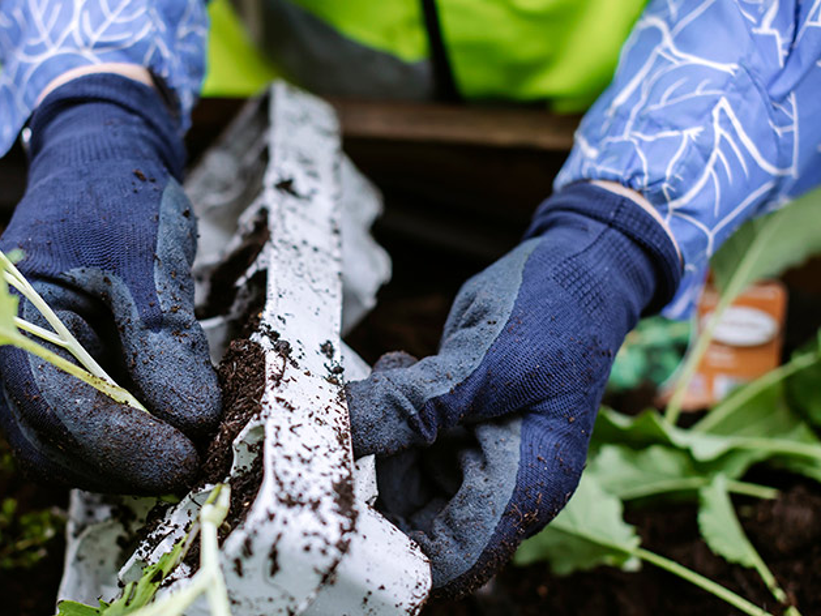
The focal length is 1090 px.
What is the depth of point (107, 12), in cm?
55.8
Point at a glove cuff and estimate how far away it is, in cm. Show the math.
Location: (106, 124)
Edges: (30, 119), (179, 128)
Size in the image = √((179 − 30)² + (128 − 119)²) = 149 px
True size ≈ 7.4 cm
Depth = focal length × true size / size in the image = 1090 × 7.4 / 149 = 54.1 cm
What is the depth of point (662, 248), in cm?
52.9
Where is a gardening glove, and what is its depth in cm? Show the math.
Location: (108, 296)
Edges: (101, 73), (116, 492)
Size in the image = √((116 − 101)² + (492 − 73)²) = 419 px
True size ≈ 17.9 cm
Depth = focal length × true size / size in the image = 1090 × 17.9 / 419 = 46.6 cm
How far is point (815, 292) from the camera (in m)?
0.79
